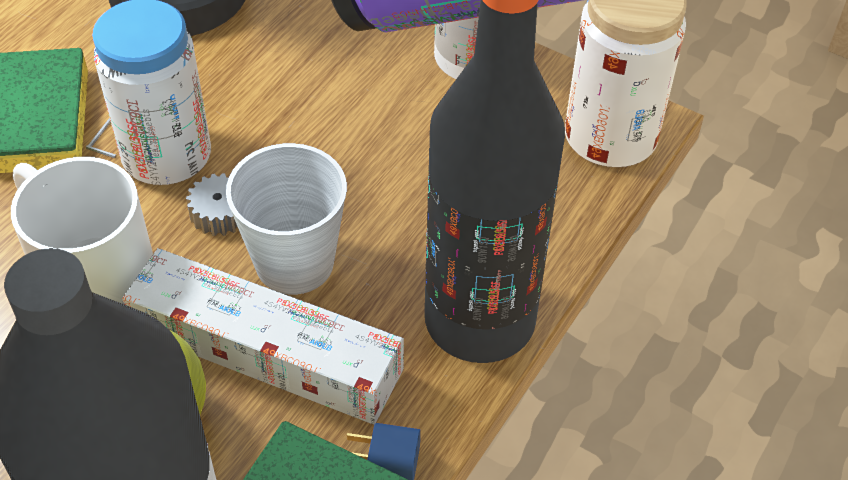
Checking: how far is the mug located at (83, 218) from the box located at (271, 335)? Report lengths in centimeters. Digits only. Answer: 17.3
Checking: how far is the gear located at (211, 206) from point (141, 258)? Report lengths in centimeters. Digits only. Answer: 7.9
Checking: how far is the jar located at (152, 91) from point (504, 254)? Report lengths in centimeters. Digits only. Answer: 27.2
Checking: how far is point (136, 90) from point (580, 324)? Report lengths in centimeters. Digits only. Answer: 123.4
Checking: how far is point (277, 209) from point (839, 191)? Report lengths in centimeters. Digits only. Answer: 151.4
